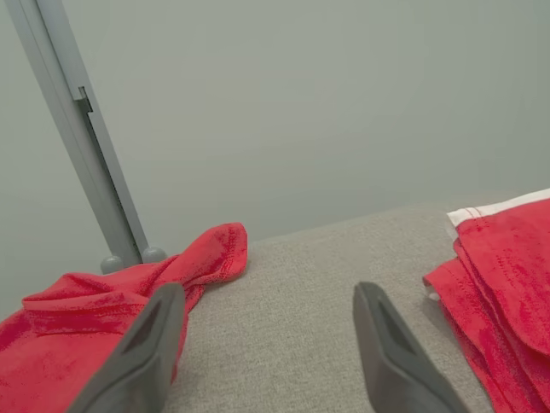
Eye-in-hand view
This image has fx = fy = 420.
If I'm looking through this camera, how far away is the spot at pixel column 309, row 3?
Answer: 60.7 cm.
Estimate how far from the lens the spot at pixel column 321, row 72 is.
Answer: 64.1 cm.
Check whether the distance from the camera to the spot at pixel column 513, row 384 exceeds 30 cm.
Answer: No.
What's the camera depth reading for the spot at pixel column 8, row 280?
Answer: 67.8 cm.
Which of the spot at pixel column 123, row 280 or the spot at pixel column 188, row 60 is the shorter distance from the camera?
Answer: The spot at pixel column 123, row 280.
